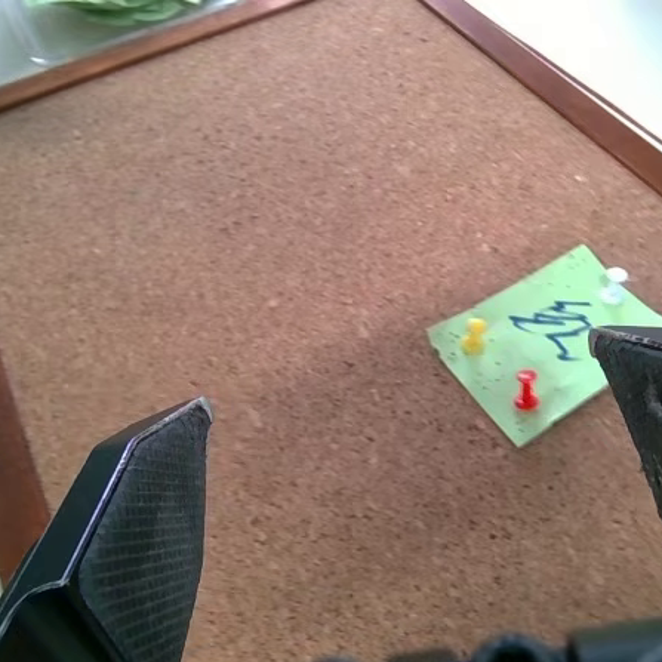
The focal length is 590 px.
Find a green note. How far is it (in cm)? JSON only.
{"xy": [541, 319], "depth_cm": 21.9}
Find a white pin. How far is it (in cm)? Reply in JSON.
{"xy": [613, 292], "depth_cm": 22.6}
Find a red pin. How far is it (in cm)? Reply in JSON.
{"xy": [525, 400], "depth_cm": 20.1}
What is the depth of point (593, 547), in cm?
17.8
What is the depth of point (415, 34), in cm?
31.5
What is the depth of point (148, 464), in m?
0.081
